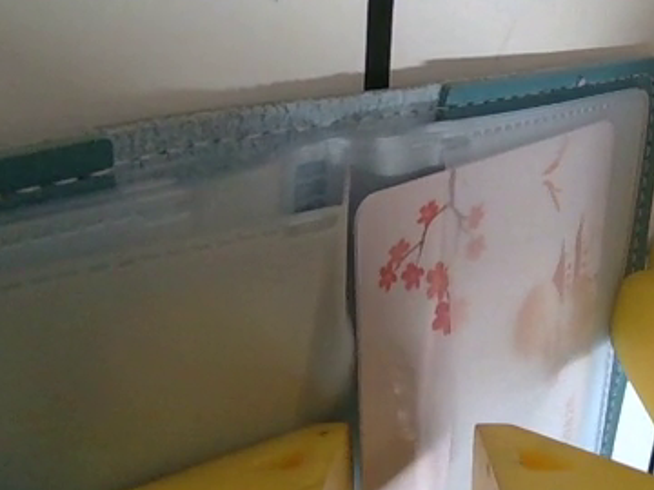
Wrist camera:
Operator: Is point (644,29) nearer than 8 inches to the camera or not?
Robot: Yes
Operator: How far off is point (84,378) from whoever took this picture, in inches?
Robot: Around 3.0 inches
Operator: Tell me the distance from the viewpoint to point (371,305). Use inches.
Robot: Around 3.7 inches
